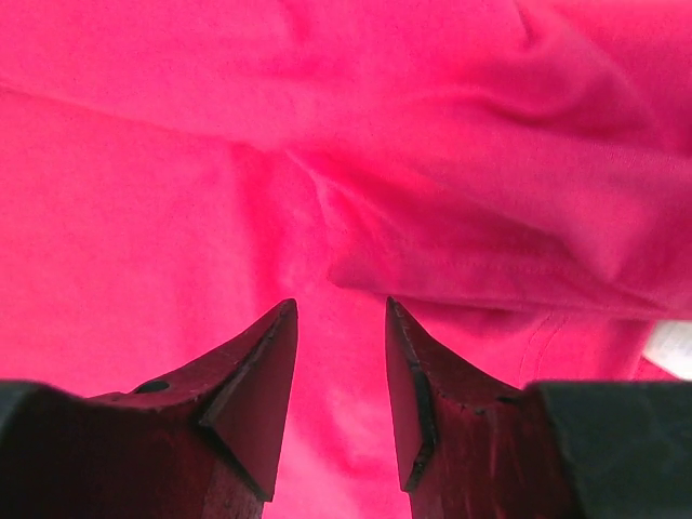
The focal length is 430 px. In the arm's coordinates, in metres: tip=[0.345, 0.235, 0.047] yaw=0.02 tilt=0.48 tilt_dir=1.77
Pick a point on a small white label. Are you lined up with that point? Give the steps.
Small white label: at (668, 348)
Spot straight below the gripper: (348, 276)
Gap right in the image ≈ 0.130 m
Gap up in the image ≈ -0.025 m
Image right, in the arm's axes = (cos(yaw), sin(yaw)) = (cos(0.02), sin(0.02)) = (1.000, 0.020)
Image up, in the arm's axes = (-sin(yaw), cos(yaw)) = (-0.020, 1.000)
Move = gap right · image right + gap up · image up = 0.130 · (1.000, 0.020) + (-0.025) · (-0.020, 1.000) = (0.131, -0.022) m
Target = tip + move = (0.345, 0.235) + (0.131, -0.022) = (0.476, 0.213) m
Distance to move = √(0.131² + (-0.022)²) = 0.133 m
Lined up (within 0.02 m)? 0.133 ≥ 0.02, so no
